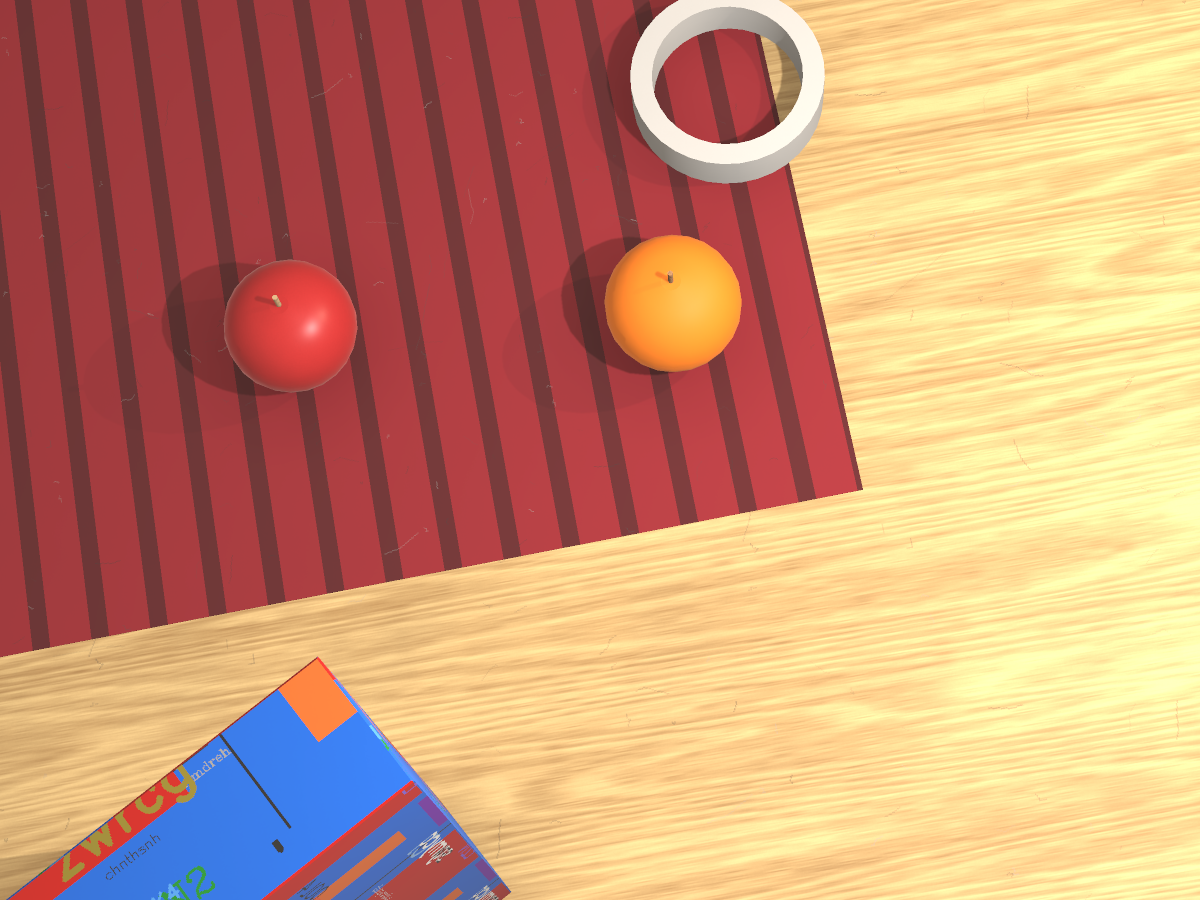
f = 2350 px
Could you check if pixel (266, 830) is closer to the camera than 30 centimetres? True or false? False.
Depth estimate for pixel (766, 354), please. Pixel (766, 354) is at a depth of 116.6 centimetres.
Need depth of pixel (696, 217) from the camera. Judging by eye, pixel (696, 217) is 118.9 centimetres from the camera.
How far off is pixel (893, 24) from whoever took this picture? The camera's distance to pixel (893, 24) comes out to 121.4 centimetres.
